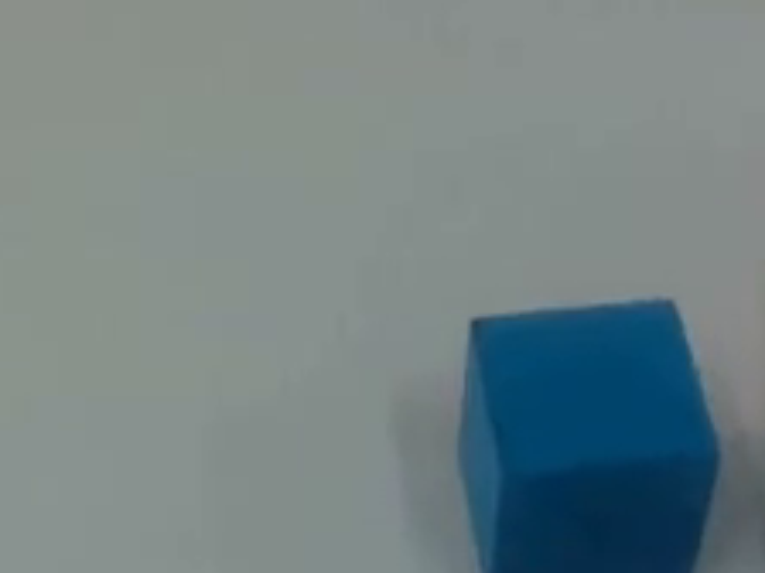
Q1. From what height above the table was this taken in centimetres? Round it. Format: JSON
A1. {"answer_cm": 40}

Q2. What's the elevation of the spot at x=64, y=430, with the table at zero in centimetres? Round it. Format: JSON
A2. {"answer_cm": 0}

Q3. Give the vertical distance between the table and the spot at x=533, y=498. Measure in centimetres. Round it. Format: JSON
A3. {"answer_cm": 4}

